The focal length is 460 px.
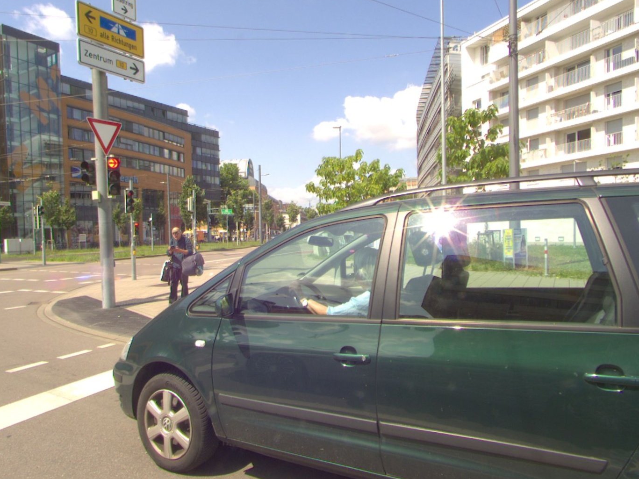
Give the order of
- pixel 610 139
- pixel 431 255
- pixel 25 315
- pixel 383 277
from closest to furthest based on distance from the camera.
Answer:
1. pixel 431 255
2. pixel 383 277
3. pixel 25 315
4. pixel 610 139

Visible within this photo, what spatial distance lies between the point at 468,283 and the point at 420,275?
392mm

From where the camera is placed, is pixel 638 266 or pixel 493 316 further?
pixel 493 316

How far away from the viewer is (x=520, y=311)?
356 cm

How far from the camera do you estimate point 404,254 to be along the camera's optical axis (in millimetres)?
2340

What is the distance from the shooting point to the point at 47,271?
769 inches

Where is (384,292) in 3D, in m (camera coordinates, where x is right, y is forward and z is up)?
(0.32, 2.31, -0.25)

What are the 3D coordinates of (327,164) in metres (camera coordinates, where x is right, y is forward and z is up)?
(0.40, 26.58, 4.13)

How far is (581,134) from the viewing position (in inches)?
1740

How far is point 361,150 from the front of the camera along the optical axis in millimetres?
26670

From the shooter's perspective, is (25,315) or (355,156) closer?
(25,315)

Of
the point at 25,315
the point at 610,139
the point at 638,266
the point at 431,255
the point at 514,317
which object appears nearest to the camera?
the point at 638,266

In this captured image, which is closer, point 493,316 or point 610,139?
point 493,316

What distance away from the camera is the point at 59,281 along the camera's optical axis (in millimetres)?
15846

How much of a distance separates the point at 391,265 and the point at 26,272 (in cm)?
2157

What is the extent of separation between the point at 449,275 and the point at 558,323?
3.33 ft

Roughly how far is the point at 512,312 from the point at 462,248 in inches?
29.6

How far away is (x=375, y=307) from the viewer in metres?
3.94

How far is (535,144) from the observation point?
147 feet

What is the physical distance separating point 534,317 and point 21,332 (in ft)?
25.8

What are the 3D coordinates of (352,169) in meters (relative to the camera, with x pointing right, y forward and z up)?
(1.79, 25.51, 3.69)

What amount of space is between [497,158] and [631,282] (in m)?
16.7

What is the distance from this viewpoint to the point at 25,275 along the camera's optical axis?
17885mm
